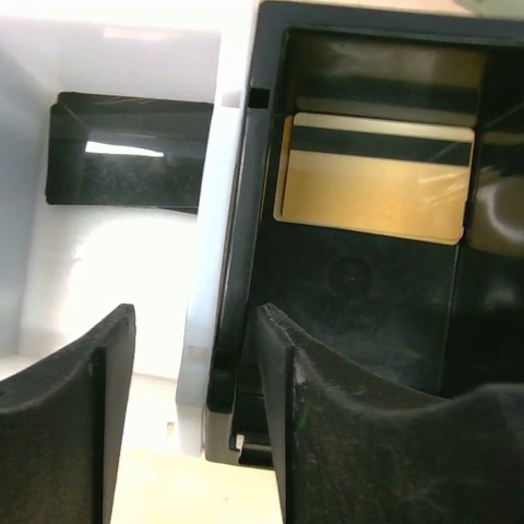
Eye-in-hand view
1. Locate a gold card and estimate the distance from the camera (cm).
374,185, 21.5 cm
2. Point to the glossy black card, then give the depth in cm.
129,152, 22.2 cm
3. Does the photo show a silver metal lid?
no
